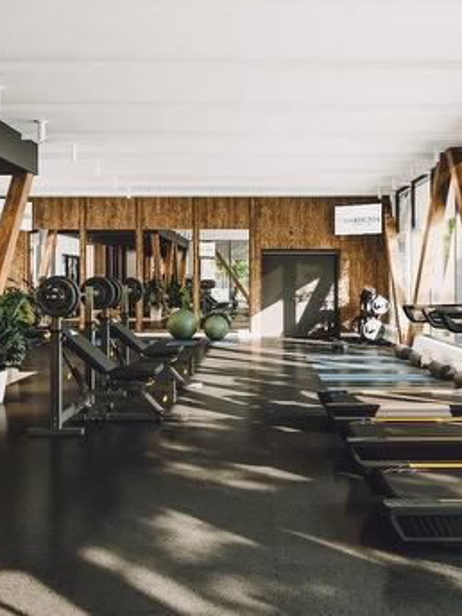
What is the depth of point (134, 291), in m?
9.34
